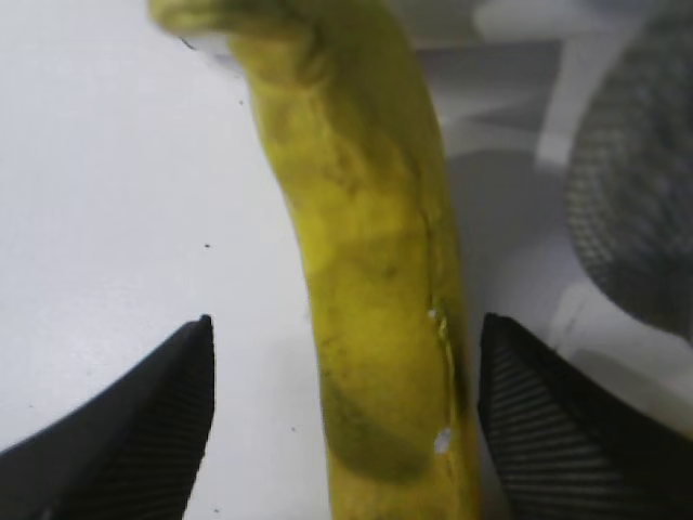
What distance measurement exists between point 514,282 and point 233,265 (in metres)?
0.086

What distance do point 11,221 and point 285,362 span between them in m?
0.104

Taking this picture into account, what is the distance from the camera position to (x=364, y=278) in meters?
0.106

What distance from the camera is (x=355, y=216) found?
99 mm

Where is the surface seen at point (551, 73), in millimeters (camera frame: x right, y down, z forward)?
(57, -47, 150)

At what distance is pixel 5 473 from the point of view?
0.211 ft

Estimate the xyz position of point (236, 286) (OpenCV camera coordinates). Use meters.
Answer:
(-0.036, 0.015, 0.169)

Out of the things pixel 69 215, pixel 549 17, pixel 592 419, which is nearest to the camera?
pixel 592 419

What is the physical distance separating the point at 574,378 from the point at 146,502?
72mm

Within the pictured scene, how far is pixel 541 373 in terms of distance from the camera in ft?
0.301

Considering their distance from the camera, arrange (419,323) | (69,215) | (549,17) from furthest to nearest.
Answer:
(69,215), (549,17), (419,323)

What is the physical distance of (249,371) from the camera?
6.67 inches

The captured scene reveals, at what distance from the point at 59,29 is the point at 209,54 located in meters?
0.052

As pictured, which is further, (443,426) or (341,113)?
(443,426)

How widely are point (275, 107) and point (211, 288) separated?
98mm

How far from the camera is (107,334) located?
0.578ft

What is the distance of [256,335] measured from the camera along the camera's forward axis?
0.169m

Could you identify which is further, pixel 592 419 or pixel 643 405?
pixel 643 405

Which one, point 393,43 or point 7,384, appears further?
point 7,384

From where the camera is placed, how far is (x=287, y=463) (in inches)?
6.64

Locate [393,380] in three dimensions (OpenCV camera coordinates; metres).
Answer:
(0.009, 0.029, 0.110)

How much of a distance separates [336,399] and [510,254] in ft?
0.230

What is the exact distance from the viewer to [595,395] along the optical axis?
0.085 metres
